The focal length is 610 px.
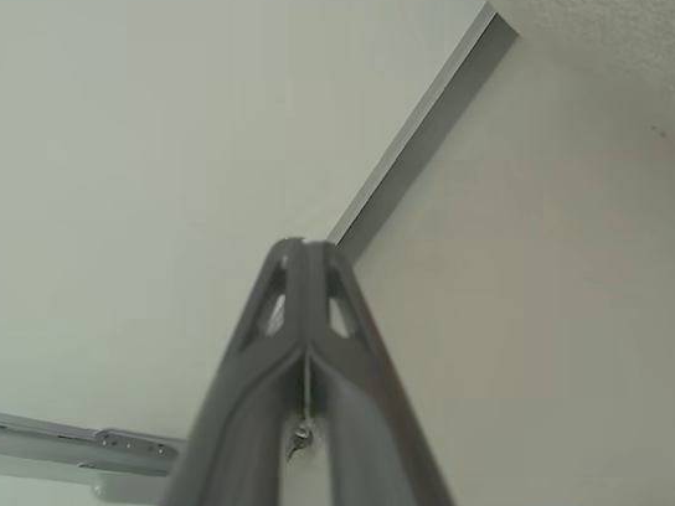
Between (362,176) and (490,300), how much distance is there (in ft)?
0.805

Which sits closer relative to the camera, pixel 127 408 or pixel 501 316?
pixel 501 316

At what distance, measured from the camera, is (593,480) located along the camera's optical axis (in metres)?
0.542

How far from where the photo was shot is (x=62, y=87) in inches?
25.89

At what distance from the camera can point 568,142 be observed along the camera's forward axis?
0.688 m

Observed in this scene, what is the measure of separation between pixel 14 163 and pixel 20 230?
0.093 metres

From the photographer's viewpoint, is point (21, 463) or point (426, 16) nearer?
point (426, 16)

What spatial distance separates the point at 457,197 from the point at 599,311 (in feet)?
0.889

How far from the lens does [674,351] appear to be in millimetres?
522

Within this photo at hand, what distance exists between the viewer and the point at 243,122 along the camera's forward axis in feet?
2.431

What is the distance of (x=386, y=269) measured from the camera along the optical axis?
889 mm

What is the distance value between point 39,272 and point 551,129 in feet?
2.172

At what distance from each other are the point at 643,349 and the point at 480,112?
15.70 inches

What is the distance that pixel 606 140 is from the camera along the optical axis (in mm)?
646

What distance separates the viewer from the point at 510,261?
2.291ft

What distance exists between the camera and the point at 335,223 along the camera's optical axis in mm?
861

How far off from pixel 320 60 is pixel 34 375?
2.001ft

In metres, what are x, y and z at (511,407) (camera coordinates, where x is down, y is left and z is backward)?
(0.157, -0.178, -0.636)

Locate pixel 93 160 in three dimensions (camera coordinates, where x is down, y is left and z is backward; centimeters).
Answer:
(-11.4, 29.5, -71.4)

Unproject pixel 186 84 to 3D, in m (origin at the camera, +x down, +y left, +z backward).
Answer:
(-0.198, 0.175, -0.696)
